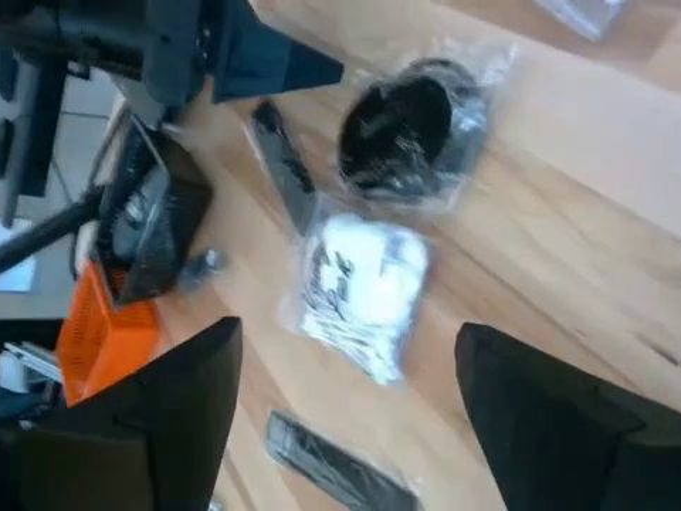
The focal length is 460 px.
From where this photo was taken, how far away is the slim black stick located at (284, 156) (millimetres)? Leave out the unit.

340

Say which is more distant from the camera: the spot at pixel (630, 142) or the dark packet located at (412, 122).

dark packet located at (412, 122)

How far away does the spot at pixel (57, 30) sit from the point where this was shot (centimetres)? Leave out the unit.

22.5

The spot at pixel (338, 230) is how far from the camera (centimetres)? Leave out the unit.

27.7

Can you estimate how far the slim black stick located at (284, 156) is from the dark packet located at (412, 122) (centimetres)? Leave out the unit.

11.9

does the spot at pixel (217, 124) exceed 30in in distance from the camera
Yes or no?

no

